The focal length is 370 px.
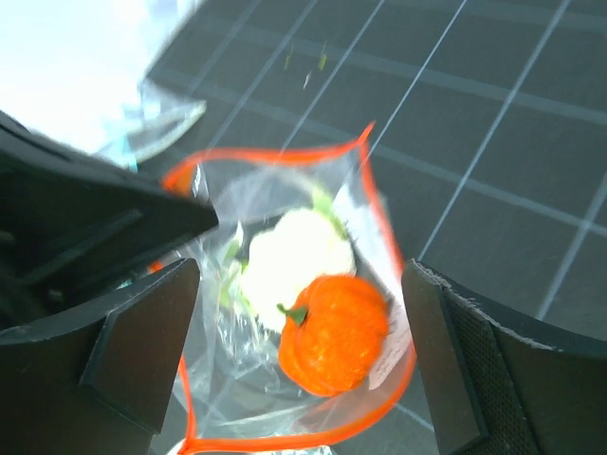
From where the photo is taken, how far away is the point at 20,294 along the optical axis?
0.124m

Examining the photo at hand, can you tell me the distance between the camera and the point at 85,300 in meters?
0.149

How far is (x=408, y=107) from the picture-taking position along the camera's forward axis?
418mm

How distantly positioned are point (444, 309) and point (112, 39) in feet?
2.247

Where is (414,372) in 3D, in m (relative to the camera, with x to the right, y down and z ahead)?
(0.096, 0.126, 0.321)

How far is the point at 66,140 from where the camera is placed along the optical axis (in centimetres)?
54.2

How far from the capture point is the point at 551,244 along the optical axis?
0.320 meters

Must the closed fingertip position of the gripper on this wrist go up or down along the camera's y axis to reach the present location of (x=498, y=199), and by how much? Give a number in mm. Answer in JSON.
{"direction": "up", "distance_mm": 44}

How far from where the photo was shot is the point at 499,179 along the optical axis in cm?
35.5

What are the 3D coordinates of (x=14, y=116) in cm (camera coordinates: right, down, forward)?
(-42.6, -16.3, 53.9)

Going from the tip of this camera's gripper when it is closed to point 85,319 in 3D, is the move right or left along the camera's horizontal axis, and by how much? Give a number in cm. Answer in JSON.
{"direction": "left", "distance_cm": 4.6}

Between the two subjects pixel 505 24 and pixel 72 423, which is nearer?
pixel 72 423

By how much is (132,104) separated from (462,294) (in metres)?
0.597

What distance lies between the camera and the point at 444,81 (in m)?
0.414

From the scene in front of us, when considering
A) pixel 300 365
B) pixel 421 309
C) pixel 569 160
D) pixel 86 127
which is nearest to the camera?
pixel 421 309

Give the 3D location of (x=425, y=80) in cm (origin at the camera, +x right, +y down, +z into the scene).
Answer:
(13.8, -16.9, 42.3)

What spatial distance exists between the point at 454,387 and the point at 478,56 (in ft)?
1.372

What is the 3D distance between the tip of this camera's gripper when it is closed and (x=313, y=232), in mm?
195

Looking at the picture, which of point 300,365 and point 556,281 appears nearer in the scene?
point 300,365

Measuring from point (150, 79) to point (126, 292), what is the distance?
595 millimetres

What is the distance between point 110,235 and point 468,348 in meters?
0.131

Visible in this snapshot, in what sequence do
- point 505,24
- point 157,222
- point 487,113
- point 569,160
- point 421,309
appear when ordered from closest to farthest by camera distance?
point 421,309 → point 157,222 → point 569,160 → point 487,113 → point 505,24

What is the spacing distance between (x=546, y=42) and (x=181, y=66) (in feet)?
1.624

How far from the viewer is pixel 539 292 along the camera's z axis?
310 mm

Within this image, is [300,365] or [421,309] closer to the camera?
[421,309]

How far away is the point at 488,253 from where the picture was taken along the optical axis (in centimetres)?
33.5

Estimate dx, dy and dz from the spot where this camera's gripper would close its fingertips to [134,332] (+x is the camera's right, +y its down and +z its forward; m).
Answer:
(-0.040, 0.009, -0.056)
